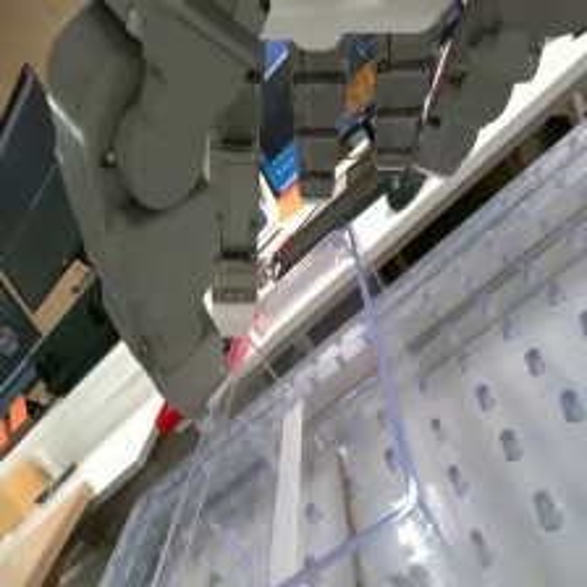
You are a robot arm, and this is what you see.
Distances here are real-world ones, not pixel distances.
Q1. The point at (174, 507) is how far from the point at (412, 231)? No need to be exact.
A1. 0.45 meters

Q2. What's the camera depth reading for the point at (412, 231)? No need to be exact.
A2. 0.58 meters

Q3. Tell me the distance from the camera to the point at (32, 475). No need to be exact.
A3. 1.15 meters

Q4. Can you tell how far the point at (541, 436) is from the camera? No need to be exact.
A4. 0.14 meters

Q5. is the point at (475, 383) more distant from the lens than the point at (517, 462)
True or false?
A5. True

